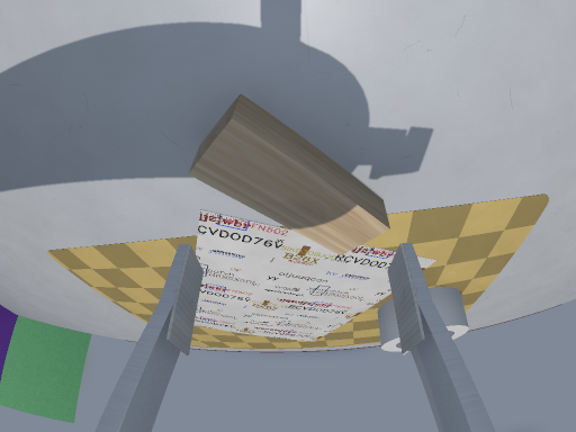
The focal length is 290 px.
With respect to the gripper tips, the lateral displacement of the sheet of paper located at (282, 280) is 0.01 metres to the left.
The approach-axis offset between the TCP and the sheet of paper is 0.07 metres.
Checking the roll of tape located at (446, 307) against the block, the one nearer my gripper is the block.
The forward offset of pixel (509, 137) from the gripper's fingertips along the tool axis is 0.06 metres.
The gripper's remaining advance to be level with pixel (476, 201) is 0.06 metres.
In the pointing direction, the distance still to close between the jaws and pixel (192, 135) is 0.06 metres.
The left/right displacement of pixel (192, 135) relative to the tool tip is 0.05 metres to the left.
